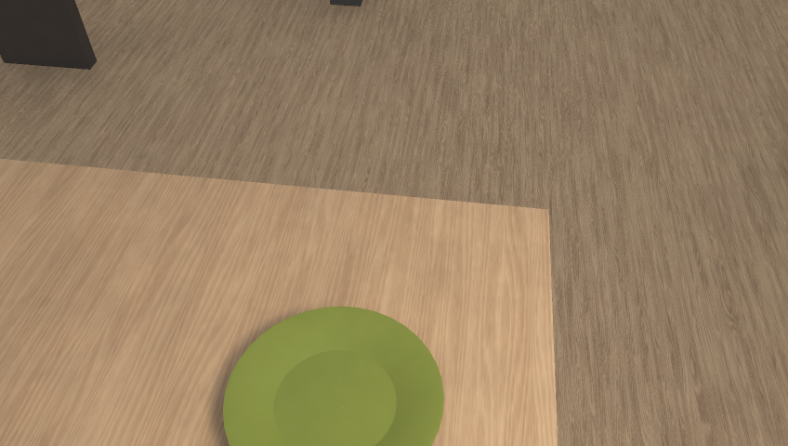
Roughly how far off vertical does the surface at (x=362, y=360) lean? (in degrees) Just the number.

90

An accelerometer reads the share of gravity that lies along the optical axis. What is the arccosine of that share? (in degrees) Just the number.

45

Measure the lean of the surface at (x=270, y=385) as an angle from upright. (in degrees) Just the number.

66

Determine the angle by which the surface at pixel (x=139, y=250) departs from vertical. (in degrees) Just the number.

90

